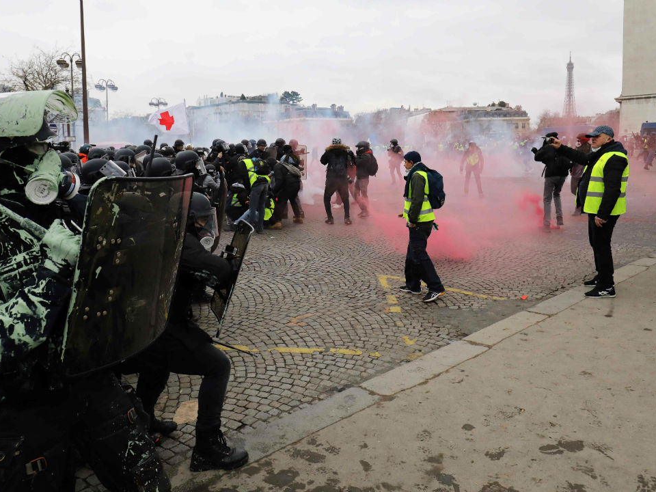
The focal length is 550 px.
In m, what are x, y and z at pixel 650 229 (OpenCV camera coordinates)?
(5.53, -0.28, 9.89)

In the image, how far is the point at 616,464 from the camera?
106 inches

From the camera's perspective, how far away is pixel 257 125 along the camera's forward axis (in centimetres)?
5491

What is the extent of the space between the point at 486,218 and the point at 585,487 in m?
8.98

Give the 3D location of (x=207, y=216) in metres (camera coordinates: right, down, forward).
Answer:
(-0.63, -0.16, 2.87)

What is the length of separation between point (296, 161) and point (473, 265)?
536 cm

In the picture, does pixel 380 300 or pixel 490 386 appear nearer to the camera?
pixel 490 386

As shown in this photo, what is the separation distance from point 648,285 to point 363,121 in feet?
159

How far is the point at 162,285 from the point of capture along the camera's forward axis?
1704 millimetres

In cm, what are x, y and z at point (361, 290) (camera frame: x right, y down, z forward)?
(37, 49, 623)

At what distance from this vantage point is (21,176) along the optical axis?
158 centimetres

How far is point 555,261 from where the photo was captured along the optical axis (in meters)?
7.55

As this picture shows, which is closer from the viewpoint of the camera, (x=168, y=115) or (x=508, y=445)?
(x=508, y=445)

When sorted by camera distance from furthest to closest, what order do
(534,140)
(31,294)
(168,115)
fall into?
(534,140)
(168,115)
(31,294)

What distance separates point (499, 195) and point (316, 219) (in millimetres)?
5818

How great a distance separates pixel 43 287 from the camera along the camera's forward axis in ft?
4.41

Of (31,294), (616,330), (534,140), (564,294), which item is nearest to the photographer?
(31,294)

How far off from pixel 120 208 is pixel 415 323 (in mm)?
3995

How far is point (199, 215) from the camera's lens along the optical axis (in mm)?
2851

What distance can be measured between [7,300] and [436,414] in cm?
242

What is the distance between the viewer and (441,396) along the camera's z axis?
342 cm

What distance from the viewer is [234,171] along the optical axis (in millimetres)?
10013
